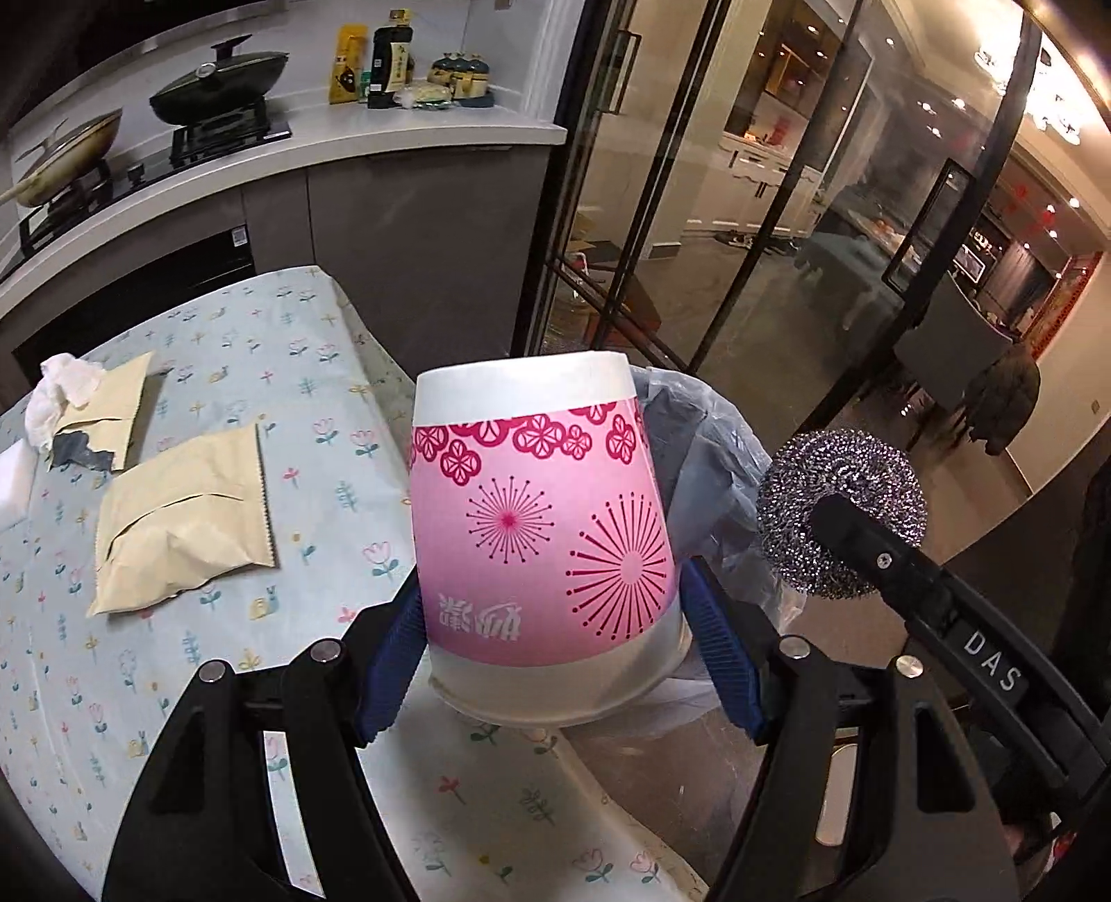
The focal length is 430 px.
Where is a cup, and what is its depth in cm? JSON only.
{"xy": [553, 618], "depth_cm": 8.5}
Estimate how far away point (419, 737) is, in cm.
15.9
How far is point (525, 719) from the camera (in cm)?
8.7
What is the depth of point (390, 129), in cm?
54.4
